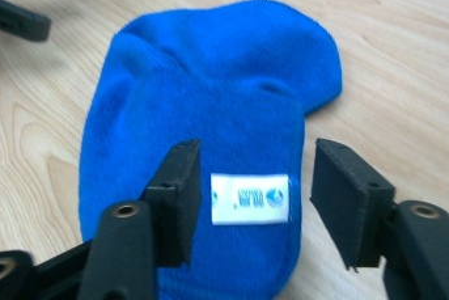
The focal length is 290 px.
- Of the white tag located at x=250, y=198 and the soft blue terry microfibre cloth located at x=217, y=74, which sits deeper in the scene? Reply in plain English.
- In this photo, of the white tag located at x=250, y=198 and the soft blue terry microfibre cloth located at x=217, y=74, the more distant one is the soft blue terry microfibre cloth.
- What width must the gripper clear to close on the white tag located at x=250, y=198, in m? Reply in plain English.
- The white tag located at x=250, y=198 is approximately 0.020 metres in width.
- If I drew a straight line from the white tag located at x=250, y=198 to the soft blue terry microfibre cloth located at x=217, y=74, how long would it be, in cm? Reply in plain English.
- The distance of the white tag located at x=250, y=198 from the soft blue terry microfibre cloth located at x=217, y=74 is about 9.4 centimetres.
